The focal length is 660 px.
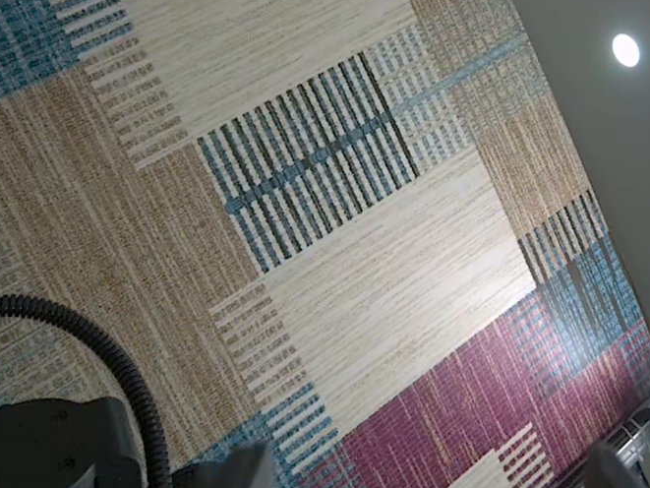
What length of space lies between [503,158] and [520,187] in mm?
43

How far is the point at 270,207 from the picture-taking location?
771mm

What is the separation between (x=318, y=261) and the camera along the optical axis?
0.792 metres

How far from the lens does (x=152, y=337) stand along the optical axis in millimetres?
760

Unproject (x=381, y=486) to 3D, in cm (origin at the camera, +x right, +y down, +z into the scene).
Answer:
(7.3, 25.7, 84.8)

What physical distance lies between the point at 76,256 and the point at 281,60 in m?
0.283

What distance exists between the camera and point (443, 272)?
2.728 ft

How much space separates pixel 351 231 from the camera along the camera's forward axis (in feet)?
2.610

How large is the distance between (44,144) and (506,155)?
527 mm

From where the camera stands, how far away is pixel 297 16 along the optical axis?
2.459 ft

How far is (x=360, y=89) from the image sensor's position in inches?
30.57

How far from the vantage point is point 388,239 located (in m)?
0.809

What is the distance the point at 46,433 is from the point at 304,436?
0.520 metres

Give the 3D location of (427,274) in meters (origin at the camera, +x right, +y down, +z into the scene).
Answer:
(0.128, 0.029, 0.826)

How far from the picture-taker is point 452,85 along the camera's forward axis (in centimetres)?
80.1

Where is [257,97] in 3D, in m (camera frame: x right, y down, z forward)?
(-0.075, -0.158, 0.751)

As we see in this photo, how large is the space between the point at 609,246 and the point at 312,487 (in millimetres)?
474
